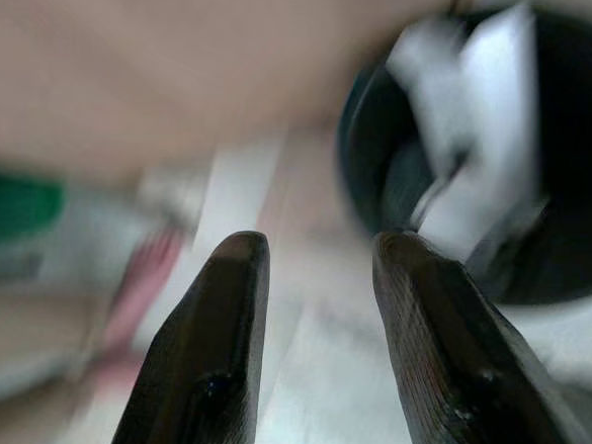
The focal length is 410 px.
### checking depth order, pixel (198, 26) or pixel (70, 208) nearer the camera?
pixel (198, 26)

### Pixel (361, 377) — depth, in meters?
0.641m

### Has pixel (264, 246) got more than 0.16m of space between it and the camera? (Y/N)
N

